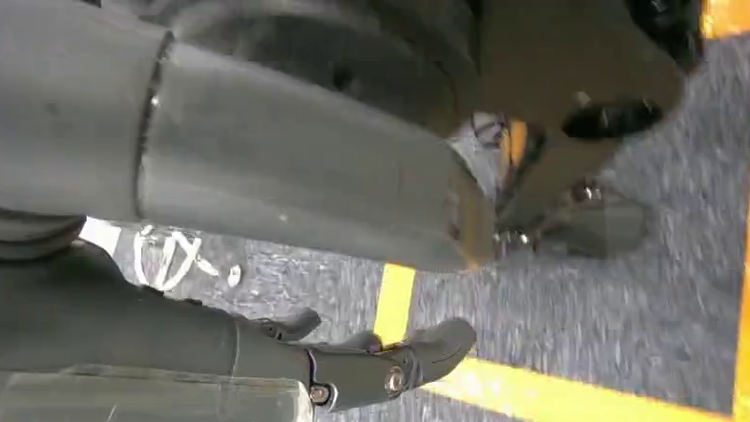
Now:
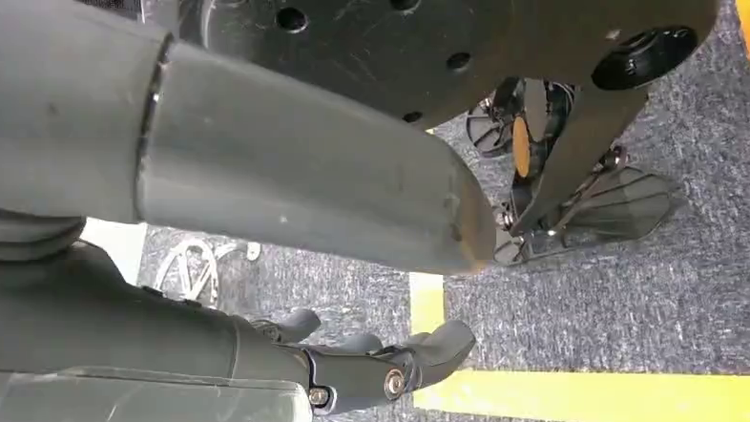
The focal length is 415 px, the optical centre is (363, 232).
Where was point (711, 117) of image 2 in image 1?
[704, 155]
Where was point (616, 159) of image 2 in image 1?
[589, 191]
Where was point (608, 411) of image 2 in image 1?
[537, 407]
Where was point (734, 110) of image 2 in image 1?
[727, 152]
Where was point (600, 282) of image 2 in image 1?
[559, 291]
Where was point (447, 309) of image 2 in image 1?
[416, 287]
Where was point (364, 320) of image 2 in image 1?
[338, 281]
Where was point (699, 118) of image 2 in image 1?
[692, 152]
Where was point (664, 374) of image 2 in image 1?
[594, 386]
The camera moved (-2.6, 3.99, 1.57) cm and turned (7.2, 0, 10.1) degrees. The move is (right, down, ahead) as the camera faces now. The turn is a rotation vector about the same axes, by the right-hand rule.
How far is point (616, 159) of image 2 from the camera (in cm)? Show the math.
In image 1: (589, 191)
Lens distortion: small
With the camera's turn undone = (589, 191) rotated by (-7.2, 0, -10.1) degrees = (581, 204)
Shift in y = 204 - 159 = 45 px
Pixels from centre = 204 - 232 = -28 px
Depth = (focal length * move down - pixels from centre * move ahead) / shift = (415 * 3.99 - (-28) * 1.57) / 45 = (1655.85 - (-43.96)) / 45 = 1699.81 / 45 = 37.8 cm
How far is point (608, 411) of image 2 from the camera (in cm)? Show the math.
In image 1: (537, 407)
Lens distortion: small
With the camera's turn undone = (537, 407) rotated by (-7.2, 0, -10.1) degrees = (582, 436)
Shift in x = 582 - 608 = -26 px
Pixels from centre = 582 - 363 = 219 px
Depth = (focal length * move right - pixels from centre * move ahead) / shift = (415 * (-2.6) - 219 * 1.57) / (-26) = (-1079 - 343.83) / (-26) = -1422.83 / (-26) = 54.7 cm
